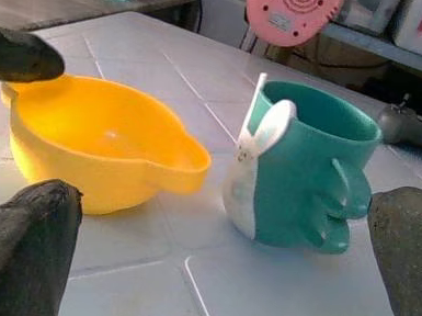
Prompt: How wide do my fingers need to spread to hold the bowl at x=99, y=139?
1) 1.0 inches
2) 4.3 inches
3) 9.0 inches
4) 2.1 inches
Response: 2)

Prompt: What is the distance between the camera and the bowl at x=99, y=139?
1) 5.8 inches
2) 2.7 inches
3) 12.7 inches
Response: 3)

